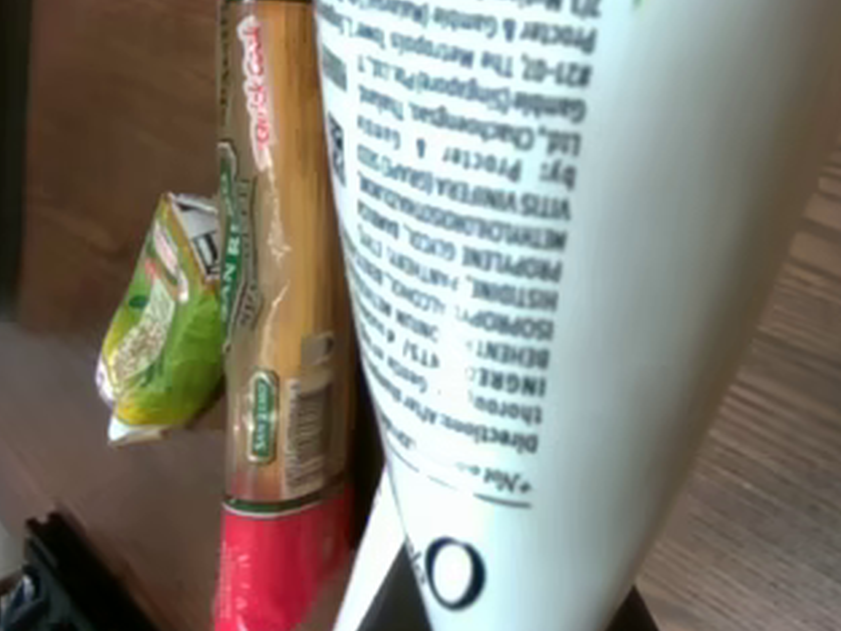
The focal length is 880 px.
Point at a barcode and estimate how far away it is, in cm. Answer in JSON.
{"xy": [310, 404], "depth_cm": 31.0}
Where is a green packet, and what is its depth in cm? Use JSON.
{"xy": [159, 358], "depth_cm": 39.2}
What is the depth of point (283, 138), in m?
0.297
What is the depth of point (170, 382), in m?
0.394
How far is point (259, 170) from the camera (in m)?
0.301
